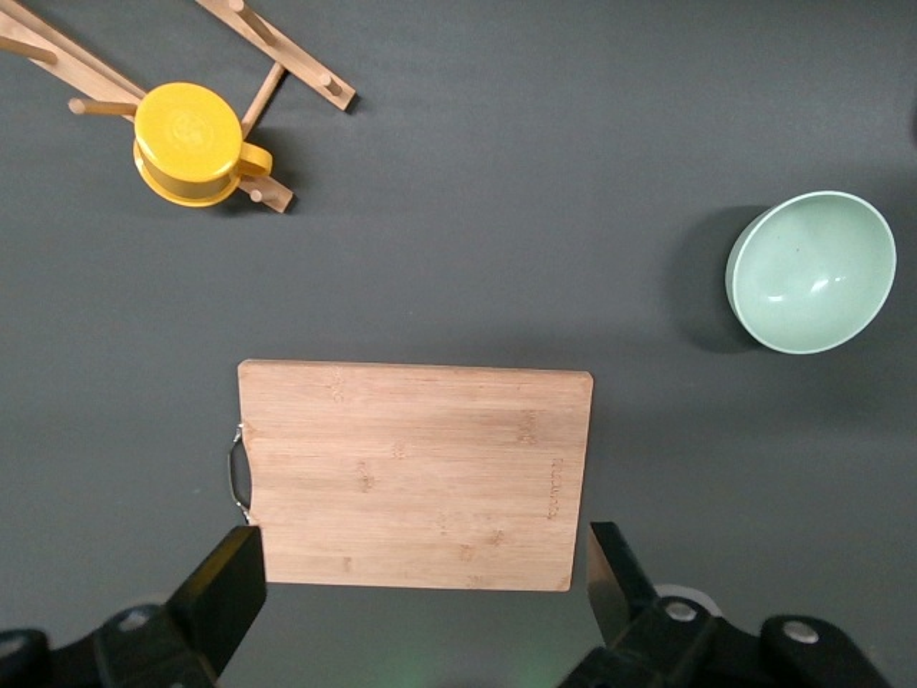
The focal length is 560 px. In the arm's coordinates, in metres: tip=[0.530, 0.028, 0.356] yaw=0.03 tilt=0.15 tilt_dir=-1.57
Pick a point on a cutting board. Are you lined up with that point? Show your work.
Cutting board: at (416, 473)
Going straight down, the gripper lands at: (453, 323)
Error right in the picture ~ -0.039 m
Error up in the picture ~ -0.147 m
Picture right, in the arm's axes = (cos(yaw), sin(yaw)) = (cos(0.03), sin(0.03)) = (1.000, 0.030)
Picture up, in the arm's axes = (-sin(yaw), cos(yaw)) = (-0.030, 1.000)
Move = error right * picture right + error up * picture up = -0.039 * (1.000, 0.030) + (-0.147) * (-0.030, 1.000) = (-0.035, -0.148) m
Target = tip + move = (0.530, 0.028) + (-0.035, -0.148) = (0.495, -0.120) m
Distance to move = sqrt((-0.035)**2 + (-0.148)**2) = 0.152 m
Lined up (within 0.02 m)? 0.152 >= 0.02, so no
